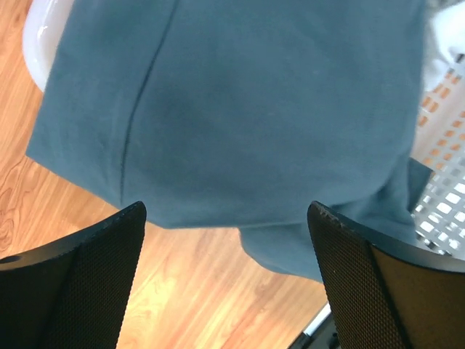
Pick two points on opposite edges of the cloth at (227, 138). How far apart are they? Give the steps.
Actual span ~ 24.8 cm
Opposite edges: (31, 138), (413, 138)
Span in the image = 413 - 31 = 382 px
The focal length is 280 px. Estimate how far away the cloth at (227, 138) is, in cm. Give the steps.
Depth = focal length * actual span / span in the image = 280 * 24.8 / 382 = 18.2 cm
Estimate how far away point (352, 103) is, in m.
0.177
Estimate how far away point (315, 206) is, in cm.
14.6
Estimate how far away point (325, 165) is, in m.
0.182
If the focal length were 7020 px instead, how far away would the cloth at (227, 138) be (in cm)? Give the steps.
Depth = focal length * actual span / span in the image = 7020 * 24.8 / 382 = 455.7 cm
